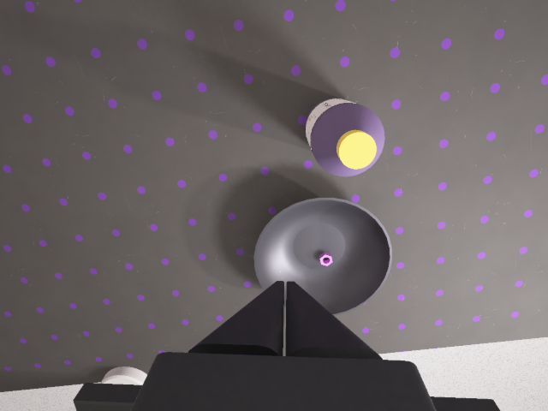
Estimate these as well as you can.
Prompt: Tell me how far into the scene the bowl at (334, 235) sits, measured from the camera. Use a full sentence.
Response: The bowl at (334, 235) sits 436 millimetres from the camera.

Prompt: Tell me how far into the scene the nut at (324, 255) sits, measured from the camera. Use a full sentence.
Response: The nut at (324, 255) sits 438 millimetres from the camera.

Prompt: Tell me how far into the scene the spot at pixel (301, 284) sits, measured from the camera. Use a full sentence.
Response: The spot at pixel (301, 284) sits 455 millimetres from the camera.

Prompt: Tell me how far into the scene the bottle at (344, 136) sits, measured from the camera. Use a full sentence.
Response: The bottle at (344, 136) sits 259 millimetres from the camera.

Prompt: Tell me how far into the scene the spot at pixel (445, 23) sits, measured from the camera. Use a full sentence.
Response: The spot at pixel (445, 23) sits 344 millimetres from the camera.

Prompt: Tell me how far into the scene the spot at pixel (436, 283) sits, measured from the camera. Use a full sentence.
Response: The spot at pixel (436, 283) sits 464 millimetres from the camera.

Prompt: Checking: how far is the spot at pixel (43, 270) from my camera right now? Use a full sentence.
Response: From the lens, the spot at pixel (43, 270) is about 474 millimetres away.

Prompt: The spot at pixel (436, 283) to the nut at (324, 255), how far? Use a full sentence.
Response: From the spot at pixel (436, 283) to the nut at (324, 255) it is 174 millimetres.

